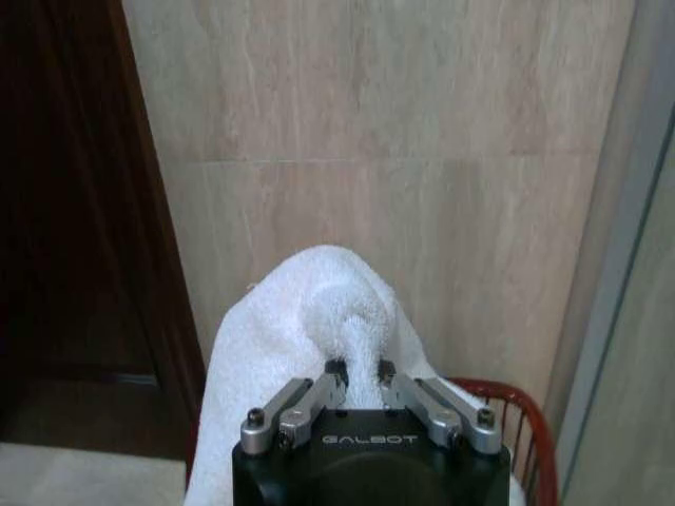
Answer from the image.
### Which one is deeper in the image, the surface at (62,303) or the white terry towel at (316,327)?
surface at (62,303)

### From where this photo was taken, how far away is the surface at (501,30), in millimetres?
297

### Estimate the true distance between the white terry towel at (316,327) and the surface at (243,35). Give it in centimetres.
24.5

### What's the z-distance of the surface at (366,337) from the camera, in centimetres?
18.6

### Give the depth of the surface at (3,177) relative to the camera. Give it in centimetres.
54.4

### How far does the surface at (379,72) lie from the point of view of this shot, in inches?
12.7

